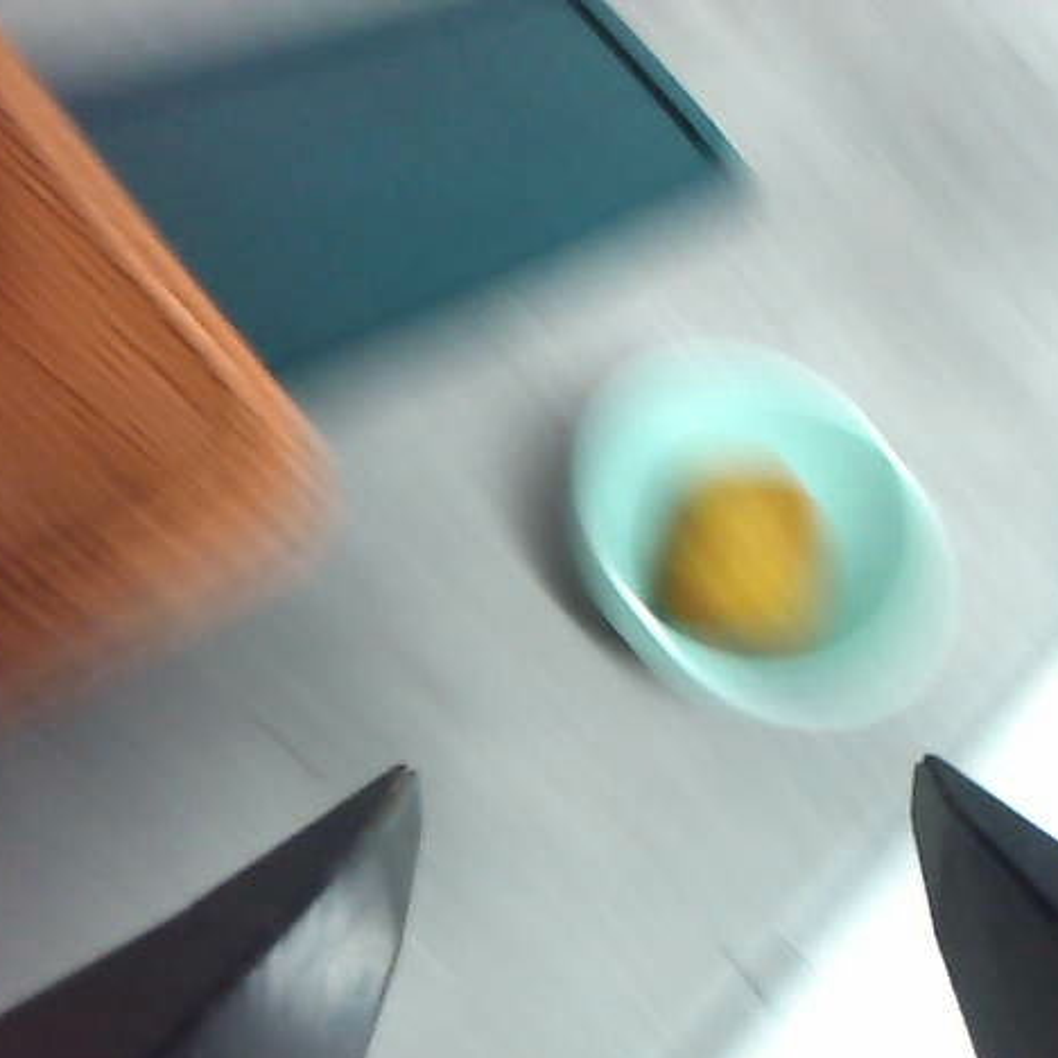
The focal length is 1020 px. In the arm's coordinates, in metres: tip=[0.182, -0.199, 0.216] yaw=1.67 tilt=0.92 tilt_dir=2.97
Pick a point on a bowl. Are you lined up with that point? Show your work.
Bowl: at (695, 405)
Where the gripper would land, going straight down: (437, 985)
Gap right in the picture ≈ 0.069 m
Gap up in the picture ≈ 0.199 m
Picture right, in the arm's axes = (cos(yaw), sin(yaw)) = (cos(1.67), sin(1.67)) = (-0.099, 0.995)
Picture up, in the arm's axes = (-sin(yaw), cos(yaw)) = (-0.995, -0.099)
Move = gap right * picture right + gap up * picture up = 0.069 * (-0.099, 0.995) + 0.199 * (-0.995, -0.099) = (-0.205, 0.049) m
Goal = tip + move = (0.182, -0.199) + (-0.205, 0.049) = (-0.023, -0.150) m
Length of the move = sqrt((-0.205)^2 + 0.049^2) = 0.211 m
Lined up (within 0.02 m)? 0.211 >= 0.02, so no
